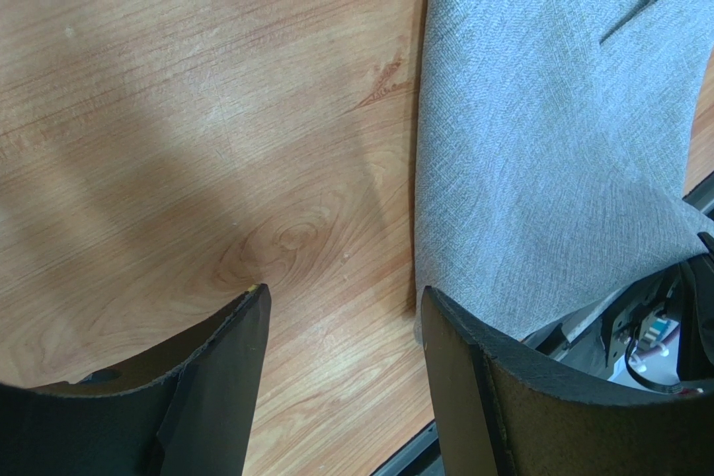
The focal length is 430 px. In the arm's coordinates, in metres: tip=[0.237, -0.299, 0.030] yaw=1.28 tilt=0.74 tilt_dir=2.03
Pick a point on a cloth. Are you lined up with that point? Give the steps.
Cloth: pixel (562, 78)
Where the gripper would land if it went straight down: (312, 271)
Error right in the image ≈ 0.133 m
Error up in the image ≈ 0.069 m
Image right, in the arm's axes = (cos(yaw), sin(yaw)) = (cos(1.28), sin(1.28)) = (0.287, 0.958)
Image up, in the arm's axes = (-sin(yaw), cos(yaw)) = (-0.958, 0.287)
Move = error right × image right + error up × image up = 0.133 × (0.287, 0.958) + 0.069 × (-0.958, 0.287) = (-0.028, 0.147) m
New position = tip + move = (0.237, -0.299) + (-0.028, 0.147) = (0.209, -0.152) m
Length of the move = √((-0.028)² + 0.147²) = 0.150 m
Lined up (within 0.02 m)? 0.150 ≥ 0.02, so no
